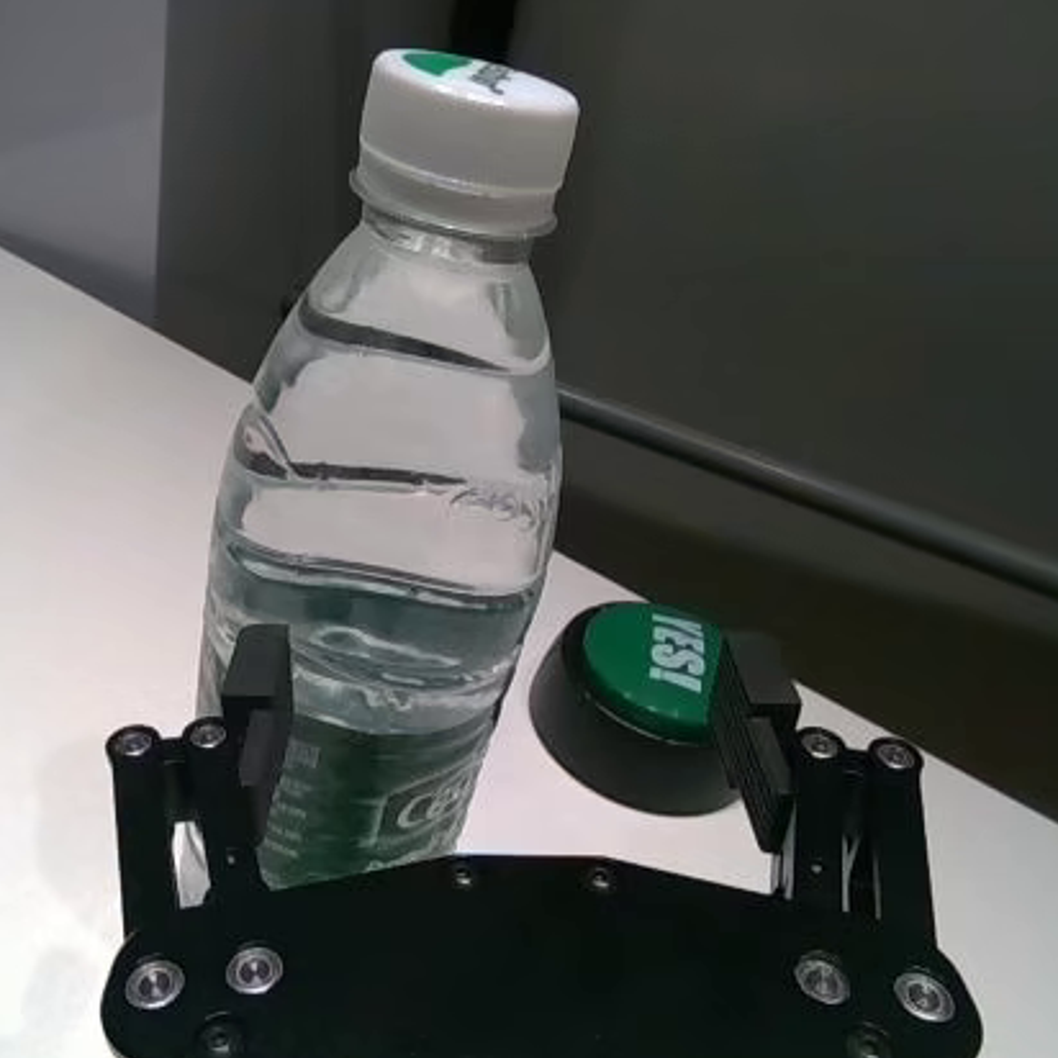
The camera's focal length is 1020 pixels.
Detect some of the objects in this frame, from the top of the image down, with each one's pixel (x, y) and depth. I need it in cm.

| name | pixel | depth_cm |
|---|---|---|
| clear plastic water bottle | [389, 489] | 15.8 |
| green push button | [656, 668] | 34.6 |

